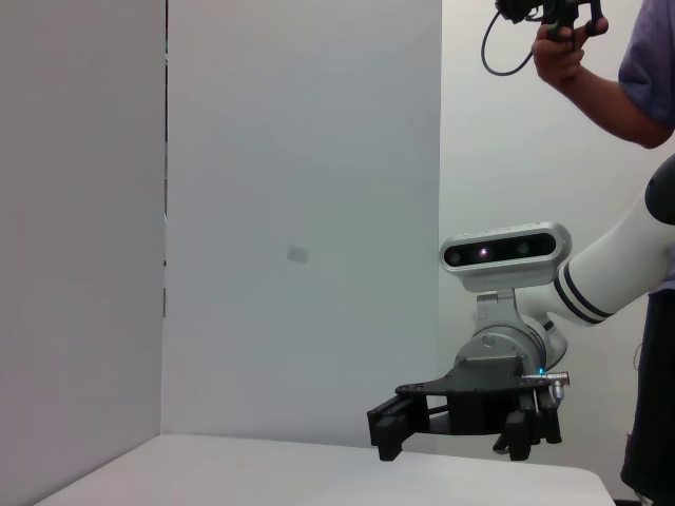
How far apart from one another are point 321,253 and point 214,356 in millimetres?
217

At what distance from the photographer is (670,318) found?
3.187 feet

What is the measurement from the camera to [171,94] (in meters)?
0.944

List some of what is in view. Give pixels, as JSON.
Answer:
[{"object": "person", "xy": [621, 75]}]

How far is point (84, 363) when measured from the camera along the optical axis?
0.763 meters

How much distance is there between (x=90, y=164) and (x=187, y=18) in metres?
0.302

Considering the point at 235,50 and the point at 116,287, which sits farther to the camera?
the point at 235,50

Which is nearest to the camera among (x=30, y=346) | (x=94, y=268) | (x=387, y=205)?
(x=30, y=346)

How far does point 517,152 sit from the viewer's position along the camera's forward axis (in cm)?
203.5

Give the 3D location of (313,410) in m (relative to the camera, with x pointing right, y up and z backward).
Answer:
(-0.024, -0.220, -0.913)

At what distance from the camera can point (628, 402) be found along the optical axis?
6.485ft

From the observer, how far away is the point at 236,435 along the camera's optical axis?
0.929 meters

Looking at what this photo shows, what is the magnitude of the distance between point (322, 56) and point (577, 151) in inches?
52.75

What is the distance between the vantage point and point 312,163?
36.13 inches

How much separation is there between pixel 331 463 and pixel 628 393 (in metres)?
1.487

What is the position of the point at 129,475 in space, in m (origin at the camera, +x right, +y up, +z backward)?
(-0.237, -0.260, -0.765)

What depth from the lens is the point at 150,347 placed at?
0.912 metres

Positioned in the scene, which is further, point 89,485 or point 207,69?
point 207,69
